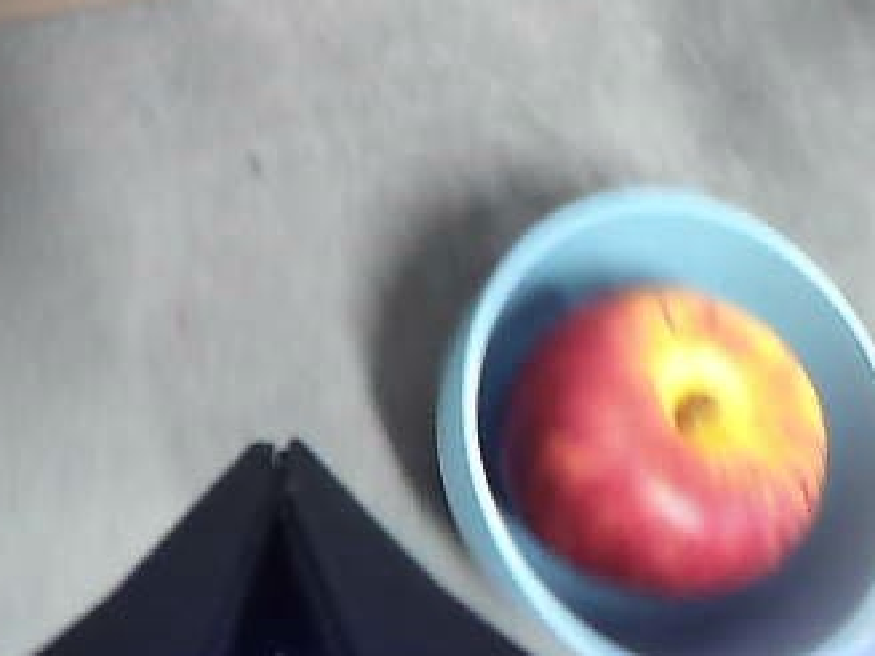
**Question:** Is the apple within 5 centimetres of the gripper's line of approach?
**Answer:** No

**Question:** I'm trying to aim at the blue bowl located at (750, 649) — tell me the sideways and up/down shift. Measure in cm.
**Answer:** right: 11.1; down: 12.1

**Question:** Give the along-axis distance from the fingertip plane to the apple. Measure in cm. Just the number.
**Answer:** 13.5

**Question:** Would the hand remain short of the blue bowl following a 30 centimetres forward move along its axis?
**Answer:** No

